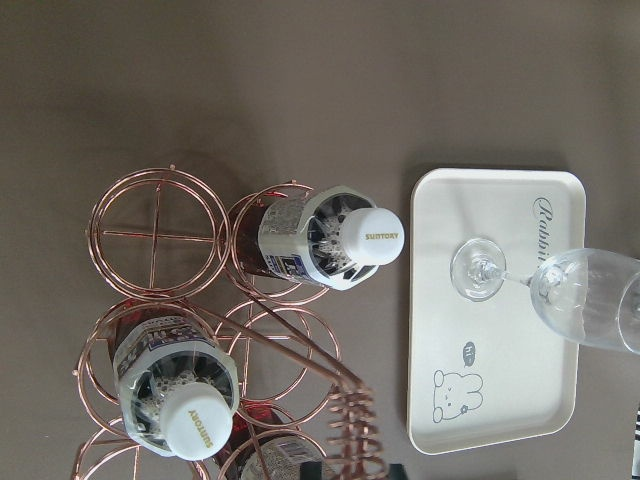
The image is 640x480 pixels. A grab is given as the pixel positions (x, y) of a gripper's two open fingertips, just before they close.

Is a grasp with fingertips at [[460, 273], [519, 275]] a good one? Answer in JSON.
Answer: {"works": true}

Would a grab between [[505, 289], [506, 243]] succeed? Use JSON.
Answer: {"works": false, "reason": "slips"}

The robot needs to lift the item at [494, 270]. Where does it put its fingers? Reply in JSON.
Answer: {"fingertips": [[487, 295], [490, 242]]}

